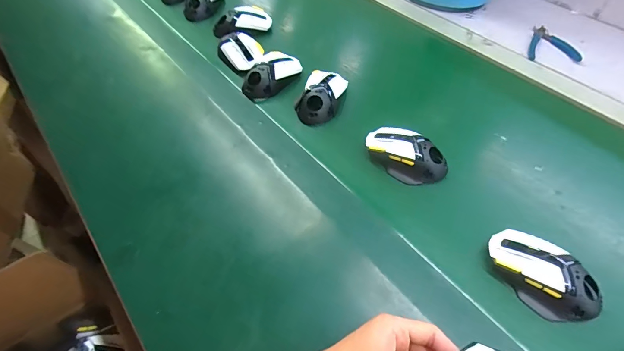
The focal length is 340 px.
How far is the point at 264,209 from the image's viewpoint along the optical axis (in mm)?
463

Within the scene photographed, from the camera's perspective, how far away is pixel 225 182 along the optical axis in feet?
1.61

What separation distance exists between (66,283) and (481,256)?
0.73 meters

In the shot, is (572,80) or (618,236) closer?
(618,236)

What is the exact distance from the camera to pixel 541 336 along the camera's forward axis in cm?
36.1

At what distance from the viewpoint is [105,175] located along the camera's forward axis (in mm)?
438

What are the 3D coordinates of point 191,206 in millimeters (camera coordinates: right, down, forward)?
(-160, 42, 453)

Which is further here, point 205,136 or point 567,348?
point 205,136

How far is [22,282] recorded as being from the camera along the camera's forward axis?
582mm

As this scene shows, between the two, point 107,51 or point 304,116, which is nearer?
point 304,116

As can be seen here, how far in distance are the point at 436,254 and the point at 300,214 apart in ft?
0.58

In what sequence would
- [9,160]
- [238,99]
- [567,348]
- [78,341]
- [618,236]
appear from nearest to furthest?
[567,348] → [618,236] → [238,99] → [78,341] → [9,160]

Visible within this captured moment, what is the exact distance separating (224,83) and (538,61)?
0.57 metres

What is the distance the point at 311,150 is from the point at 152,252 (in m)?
0.26

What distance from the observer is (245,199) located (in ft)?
1.55

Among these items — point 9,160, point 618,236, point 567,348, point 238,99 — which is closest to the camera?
point 567,348

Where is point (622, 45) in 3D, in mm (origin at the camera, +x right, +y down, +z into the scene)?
(578, -242, 634)

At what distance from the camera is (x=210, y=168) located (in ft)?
1.66

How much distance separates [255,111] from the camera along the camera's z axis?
56.0 cm

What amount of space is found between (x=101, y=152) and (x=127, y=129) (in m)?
0.07

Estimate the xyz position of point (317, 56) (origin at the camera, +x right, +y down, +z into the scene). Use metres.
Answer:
(0.030, -0.612, 1.745)

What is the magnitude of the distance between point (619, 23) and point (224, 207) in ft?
2.73

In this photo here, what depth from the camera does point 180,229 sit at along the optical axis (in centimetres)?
42.9
